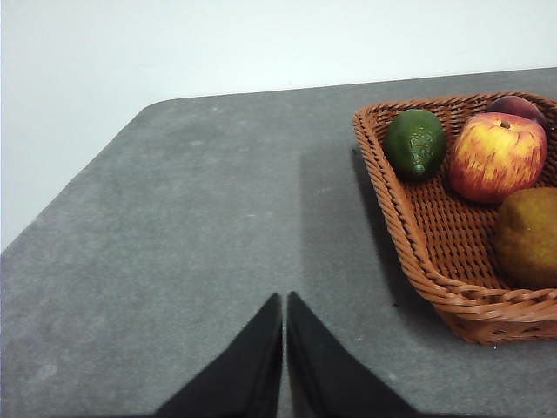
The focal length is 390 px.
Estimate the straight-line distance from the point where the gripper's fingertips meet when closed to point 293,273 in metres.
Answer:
0.183

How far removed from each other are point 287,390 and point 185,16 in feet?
1.991

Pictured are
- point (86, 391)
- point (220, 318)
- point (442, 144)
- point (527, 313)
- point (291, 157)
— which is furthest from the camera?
point (291, 157)

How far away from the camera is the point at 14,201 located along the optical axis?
0.811 metres

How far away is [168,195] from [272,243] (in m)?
0.148

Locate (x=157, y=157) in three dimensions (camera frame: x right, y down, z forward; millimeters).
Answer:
(-164, -67, 508)

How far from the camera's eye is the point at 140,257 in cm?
33.7

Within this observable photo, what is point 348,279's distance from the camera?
293 mm

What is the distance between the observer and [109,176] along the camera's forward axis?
0.472m

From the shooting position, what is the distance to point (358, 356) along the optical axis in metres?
0.238

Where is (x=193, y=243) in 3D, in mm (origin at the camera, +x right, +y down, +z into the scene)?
(-80, 30, 347)

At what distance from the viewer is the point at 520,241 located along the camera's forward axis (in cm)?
23.5

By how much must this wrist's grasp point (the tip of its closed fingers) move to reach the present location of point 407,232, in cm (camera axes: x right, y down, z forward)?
(7.3, -1.6, 11.5)

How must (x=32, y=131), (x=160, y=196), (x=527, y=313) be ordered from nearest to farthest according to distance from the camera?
(x=527, y=313) → (x=160, y=196) → (x=32, y=131)

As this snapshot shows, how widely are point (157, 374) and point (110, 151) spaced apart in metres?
0.386

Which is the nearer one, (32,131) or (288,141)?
(288,141)

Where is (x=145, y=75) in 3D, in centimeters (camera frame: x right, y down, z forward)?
(-24.2, -23.4, 69.1)

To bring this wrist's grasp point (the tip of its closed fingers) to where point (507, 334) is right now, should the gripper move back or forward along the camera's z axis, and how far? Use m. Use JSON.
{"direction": "forward", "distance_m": 0.095}

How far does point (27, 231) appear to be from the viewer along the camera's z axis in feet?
1.269

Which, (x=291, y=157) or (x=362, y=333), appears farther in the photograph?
(x=291, y=157)

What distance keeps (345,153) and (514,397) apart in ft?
1.027

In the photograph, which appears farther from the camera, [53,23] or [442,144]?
[53,23]

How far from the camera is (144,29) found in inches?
25.62

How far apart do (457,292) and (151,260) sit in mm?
240

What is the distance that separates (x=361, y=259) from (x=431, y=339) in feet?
0.275

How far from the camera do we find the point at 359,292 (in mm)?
281

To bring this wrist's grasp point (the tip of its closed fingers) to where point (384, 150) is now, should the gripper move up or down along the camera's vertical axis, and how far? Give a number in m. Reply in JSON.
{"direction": "up", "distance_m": 0.087}
